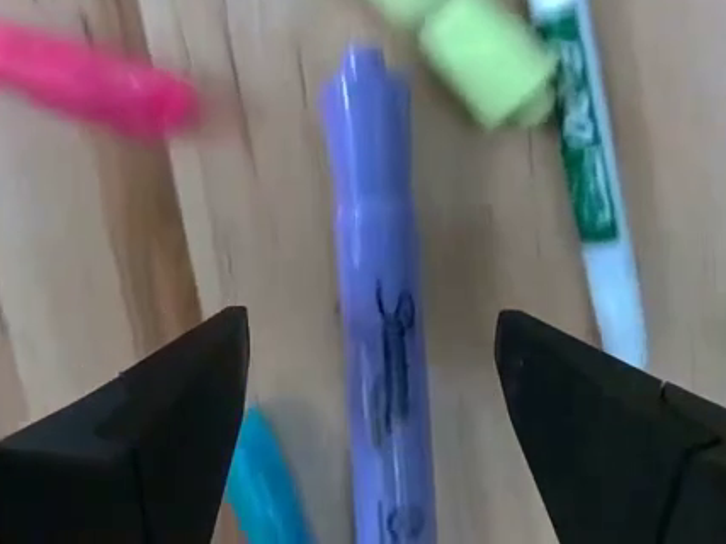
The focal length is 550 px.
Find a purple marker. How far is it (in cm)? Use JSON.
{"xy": [366, 94], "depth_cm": 10.7}
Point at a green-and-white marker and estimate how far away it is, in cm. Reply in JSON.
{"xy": [614, 298], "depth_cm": 11.9}
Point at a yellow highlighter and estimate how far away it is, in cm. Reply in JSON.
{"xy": [487, 53], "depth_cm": 10.5}
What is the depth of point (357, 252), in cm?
11.1
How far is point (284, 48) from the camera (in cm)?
11.9
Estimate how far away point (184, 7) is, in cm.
11.7
